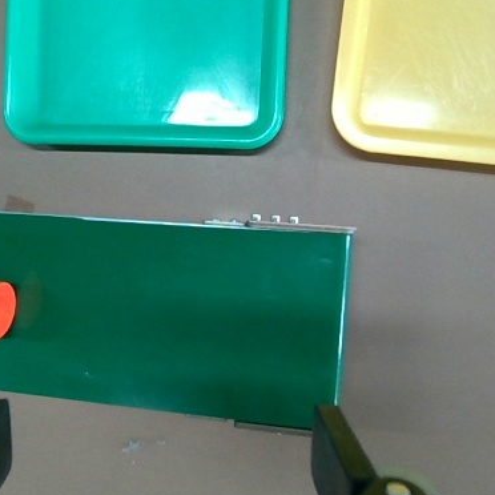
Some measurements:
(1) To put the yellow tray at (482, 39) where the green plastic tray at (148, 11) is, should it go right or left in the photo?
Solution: left
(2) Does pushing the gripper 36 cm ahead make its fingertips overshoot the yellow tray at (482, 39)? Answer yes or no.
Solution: yes
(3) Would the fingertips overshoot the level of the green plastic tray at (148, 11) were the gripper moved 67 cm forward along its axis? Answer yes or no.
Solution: yes
